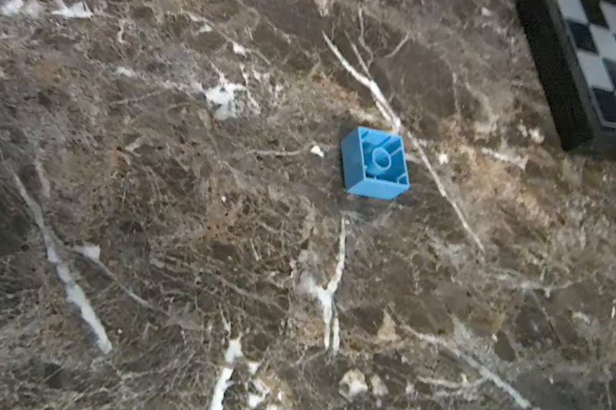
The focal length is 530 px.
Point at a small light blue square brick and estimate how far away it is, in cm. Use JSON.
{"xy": [374, 163], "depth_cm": 30.2}
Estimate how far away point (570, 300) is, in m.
0.359
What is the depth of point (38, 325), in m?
0.218
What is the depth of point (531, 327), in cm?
33.4
